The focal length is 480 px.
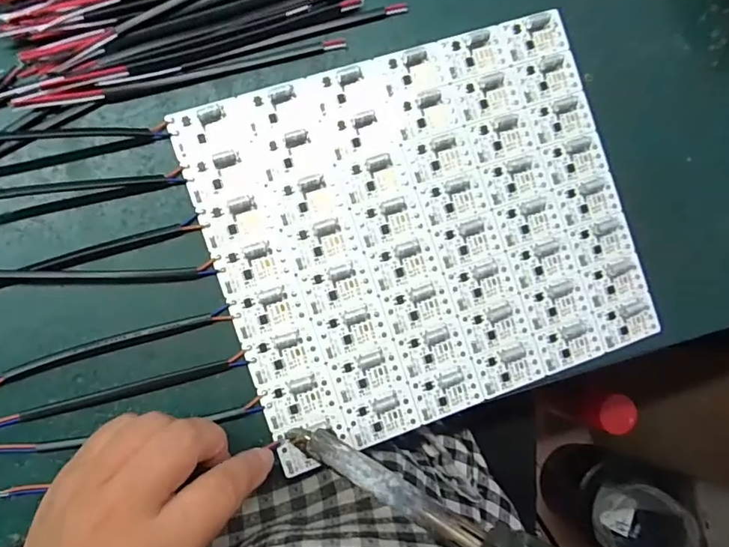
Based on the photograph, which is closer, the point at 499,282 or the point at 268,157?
the point at 268,157

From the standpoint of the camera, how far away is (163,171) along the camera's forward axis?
0.247 metres

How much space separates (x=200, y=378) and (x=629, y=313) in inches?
9.93

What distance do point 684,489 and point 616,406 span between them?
15.43 inches

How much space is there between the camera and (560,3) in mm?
309

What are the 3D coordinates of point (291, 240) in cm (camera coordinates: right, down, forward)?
(-4.1, -1.8, 26.2)

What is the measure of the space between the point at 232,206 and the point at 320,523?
0.176 m

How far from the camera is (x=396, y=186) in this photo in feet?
0.912

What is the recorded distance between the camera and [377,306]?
272 millimetres

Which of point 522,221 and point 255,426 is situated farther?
point 522,221

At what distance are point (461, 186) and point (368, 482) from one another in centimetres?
16.8

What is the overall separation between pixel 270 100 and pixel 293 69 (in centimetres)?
2.4

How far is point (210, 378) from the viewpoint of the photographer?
248 millimetres

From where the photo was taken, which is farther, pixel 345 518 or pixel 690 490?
pixel 690 490

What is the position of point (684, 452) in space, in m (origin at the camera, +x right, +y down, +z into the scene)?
(0.590, 0.336, 0.956)

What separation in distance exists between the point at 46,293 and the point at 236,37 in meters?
0.169

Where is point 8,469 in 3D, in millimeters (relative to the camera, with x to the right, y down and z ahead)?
(-177, 97, 218)

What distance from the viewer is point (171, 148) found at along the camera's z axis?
24.9cm

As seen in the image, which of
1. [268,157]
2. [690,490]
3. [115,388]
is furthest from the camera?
[690,490]

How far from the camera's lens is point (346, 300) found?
10.52 inches

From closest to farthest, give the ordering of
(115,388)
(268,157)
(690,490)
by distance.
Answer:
(115,388) < (268,157) < (690,490)

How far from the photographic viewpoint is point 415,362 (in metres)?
0.275

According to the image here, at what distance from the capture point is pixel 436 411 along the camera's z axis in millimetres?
276
